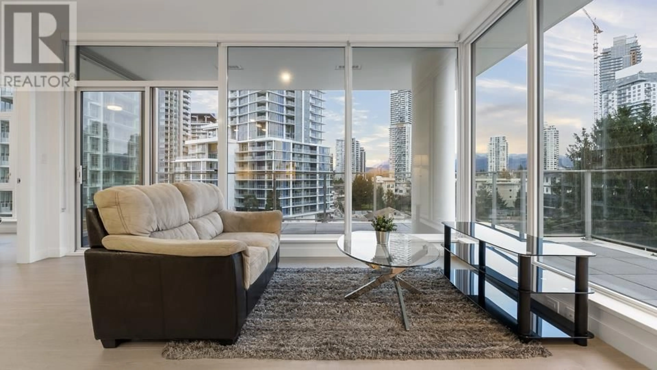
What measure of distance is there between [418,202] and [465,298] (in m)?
1.93

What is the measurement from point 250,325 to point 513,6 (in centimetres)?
366

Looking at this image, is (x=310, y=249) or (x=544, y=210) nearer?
(x=544, y=210)

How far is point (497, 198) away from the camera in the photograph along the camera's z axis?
336cm

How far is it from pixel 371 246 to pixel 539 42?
223 cm

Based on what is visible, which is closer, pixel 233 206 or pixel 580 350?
pixel 580 350

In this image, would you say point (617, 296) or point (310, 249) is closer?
point (617, 296)

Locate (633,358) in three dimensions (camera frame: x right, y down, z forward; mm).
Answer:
(1693, 966, 1737)

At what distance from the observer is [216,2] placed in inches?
125

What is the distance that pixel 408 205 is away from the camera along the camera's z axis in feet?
14.1

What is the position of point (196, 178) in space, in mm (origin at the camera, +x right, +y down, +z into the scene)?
(-1814, -93, 4301)

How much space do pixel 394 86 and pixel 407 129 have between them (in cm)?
61

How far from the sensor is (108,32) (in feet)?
12.8

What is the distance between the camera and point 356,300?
248 cm

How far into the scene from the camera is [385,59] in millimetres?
4156

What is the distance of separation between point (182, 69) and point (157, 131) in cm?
90

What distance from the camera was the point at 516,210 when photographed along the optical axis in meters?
2.98

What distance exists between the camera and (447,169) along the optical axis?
421 centimetres

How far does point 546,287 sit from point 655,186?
828 mm

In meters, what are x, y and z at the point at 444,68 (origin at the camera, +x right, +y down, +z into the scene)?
(1.54, -1.55, 4.16)

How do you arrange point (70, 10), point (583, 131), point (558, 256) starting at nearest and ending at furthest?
point (558, 256) < point (583, 131) < point (70, 10)

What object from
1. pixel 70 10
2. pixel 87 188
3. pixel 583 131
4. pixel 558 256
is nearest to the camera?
pixel 558 256

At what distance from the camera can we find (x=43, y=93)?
386 centimetres
